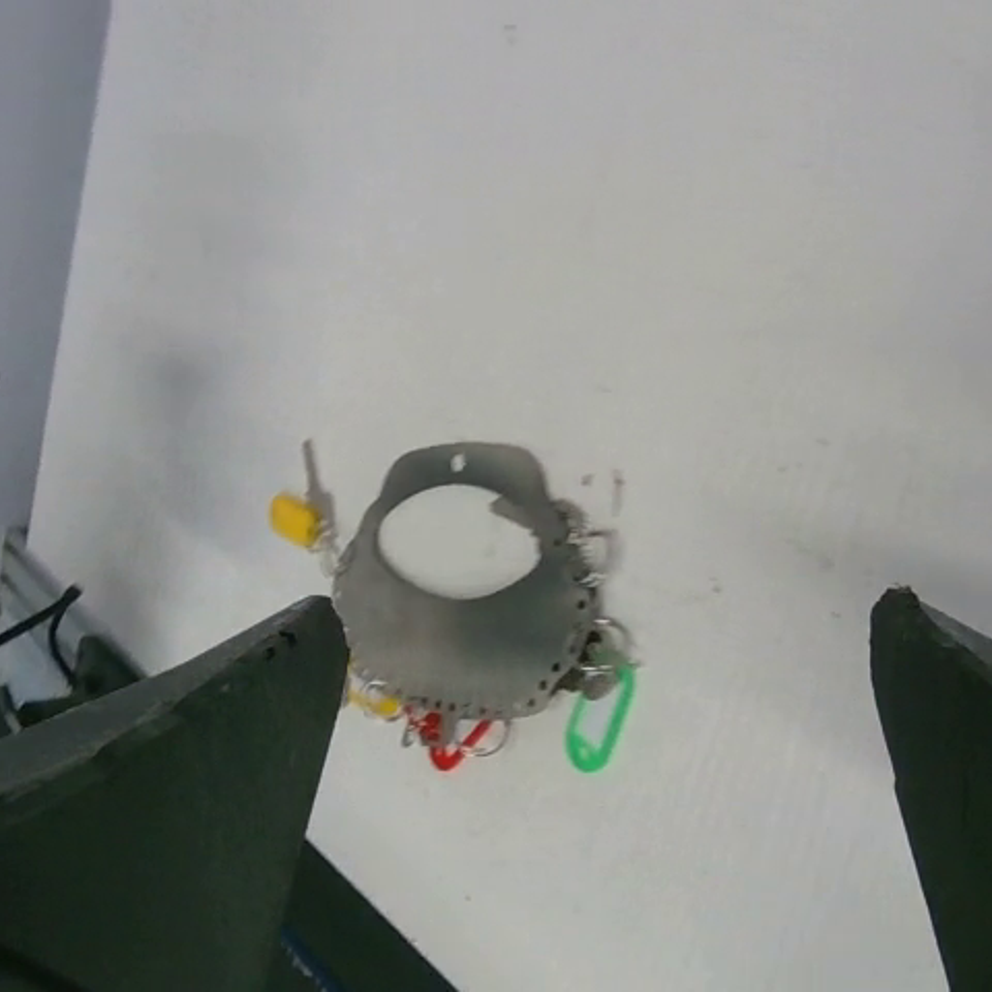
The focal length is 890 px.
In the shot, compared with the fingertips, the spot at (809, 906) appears lower.
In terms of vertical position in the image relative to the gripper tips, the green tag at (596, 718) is further down.
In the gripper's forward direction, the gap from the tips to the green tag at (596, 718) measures 7.5 centimeters.
